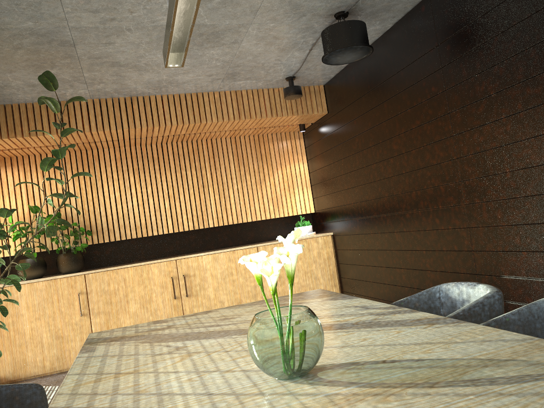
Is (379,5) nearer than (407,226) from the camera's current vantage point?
Yes

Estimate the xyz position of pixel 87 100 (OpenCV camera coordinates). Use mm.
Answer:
(-2397, -1352, 6134)

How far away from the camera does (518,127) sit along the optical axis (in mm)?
3716

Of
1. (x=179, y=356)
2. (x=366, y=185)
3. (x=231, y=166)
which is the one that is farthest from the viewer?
(x=231, y=166)

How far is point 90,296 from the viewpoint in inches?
253

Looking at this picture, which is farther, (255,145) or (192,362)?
(255,145)

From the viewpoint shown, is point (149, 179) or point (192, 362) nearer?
point (192, 362)

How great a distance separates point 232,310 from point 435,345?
6.12ft

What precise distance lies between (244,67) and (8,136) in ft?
10.1

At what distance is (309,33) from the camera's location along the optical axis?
16.6 ft

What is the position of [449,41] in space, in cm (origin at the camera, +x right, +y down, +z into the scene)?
(164, -150, 434)

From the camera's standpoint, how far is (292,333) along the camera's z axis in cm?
167

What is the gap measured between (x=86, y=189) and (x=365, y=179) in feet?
13.5

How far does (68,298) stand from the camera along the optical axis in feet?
20.8

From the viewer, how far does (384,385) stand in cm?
153

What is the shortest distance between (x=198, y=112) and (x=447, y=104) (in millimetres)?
3475

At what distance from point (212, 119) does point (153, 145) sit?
138cm

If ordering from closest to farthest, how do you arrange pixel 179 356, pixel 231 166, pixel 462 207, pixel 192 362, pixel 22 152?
pixel 192 362 < pixel 179 356 < pixel 462 207 < pixel 22 152 < pixel 231 166

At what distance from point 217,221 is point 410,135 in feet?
11.8

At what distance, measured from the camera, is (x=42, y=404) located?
8.54ft

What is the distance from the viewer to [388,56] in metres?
5.34

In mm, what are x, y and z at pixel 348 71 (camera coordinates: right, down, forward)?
(1023, -1766, 6278)

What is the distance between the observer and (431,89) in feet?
15.4
